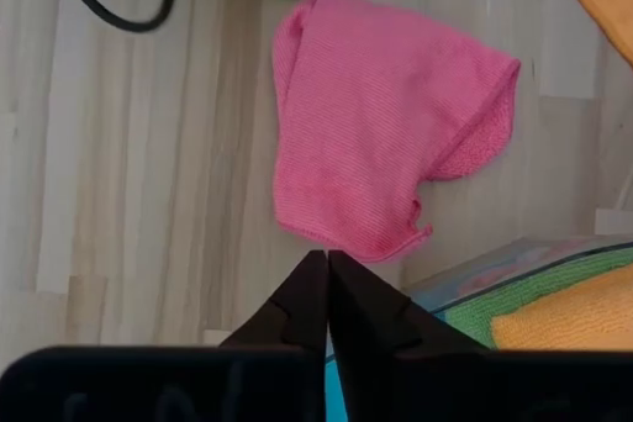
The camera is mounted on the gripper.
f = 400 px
How far should the pink cloth near (396, 89) move left/right, up/down and forward/back, in the camera's frame, to reach where the green towel near (470, 315) is? I need it in cm.
right: 2.5 cm / down: 12.6 cm / back: 4.8 cm

Is the pink cloth near (396, 89) less than 27 cm wide from edge to edge? Reply YES or NO.
YES

